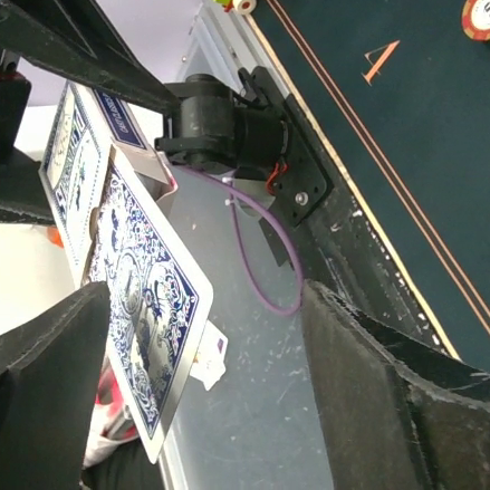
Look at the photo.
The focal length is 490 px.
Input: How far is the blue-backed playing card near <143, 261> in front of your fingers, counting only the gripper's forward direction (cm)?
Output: 0.9 cm
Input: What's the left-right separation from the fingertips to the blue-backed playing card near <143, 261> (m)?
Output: left: 0.017 m
